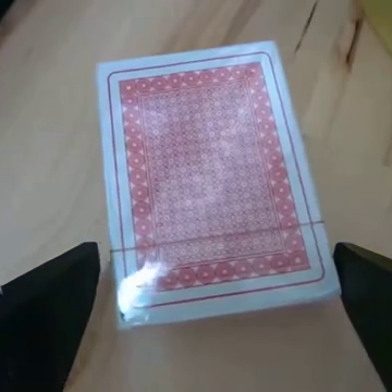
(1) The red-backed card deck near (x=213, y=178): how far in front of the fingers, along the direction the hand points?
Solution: Approx. 13 mm.
